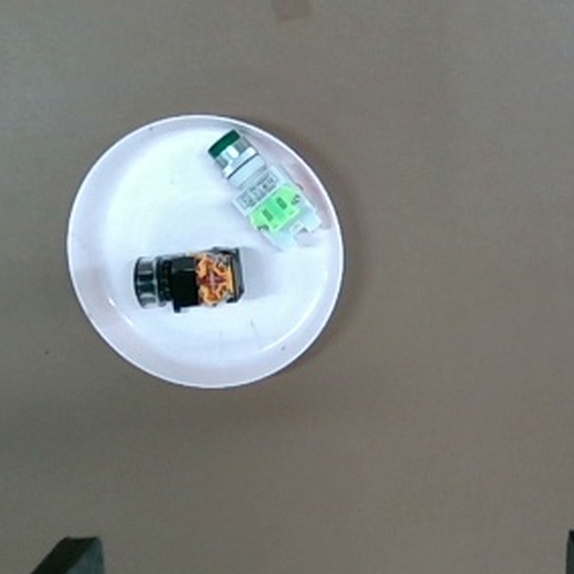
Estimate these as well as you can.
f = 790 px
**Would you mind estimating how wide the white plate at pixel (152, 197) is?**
Looks like 0.186 metres.

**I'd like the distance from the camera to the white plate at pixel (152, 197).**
I'd say 0.534 metres.

